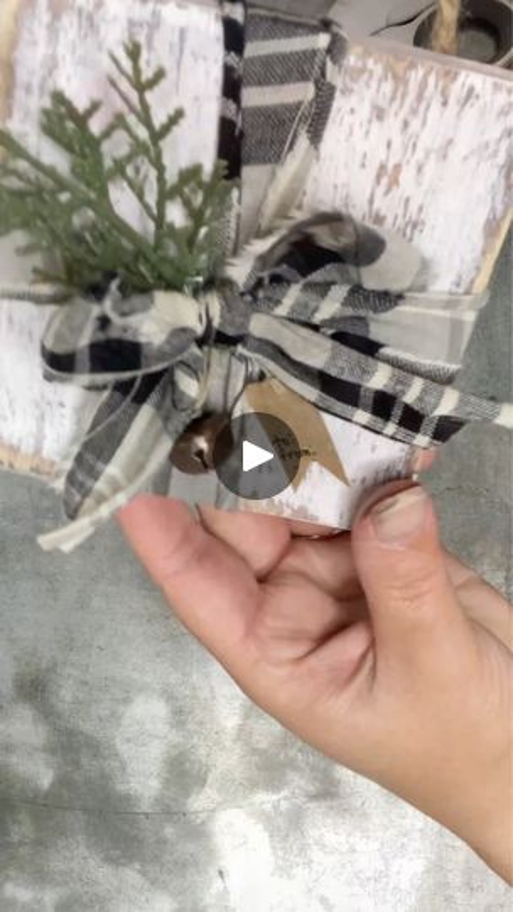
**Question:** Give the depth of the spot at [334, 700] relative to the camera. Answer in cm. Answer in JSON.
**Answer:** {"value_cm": 44.8}

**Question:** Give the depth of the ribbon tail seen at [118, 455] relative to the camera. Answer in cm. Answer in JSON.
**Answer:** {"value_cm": 35.7}

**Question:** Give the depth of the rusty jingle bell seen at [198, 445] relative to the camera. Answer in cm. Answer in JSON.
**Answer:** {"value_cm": 36.5}

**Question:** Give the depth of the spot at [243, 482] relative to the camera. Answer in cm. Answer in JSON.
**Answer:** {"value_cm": 38.4}

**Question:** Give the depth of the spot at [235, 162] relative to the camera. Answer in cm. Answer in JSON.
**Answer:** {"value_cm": 34.2}

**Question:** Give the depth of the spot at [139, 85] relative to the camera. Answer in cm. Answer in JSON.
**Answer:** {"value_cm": 33.1}

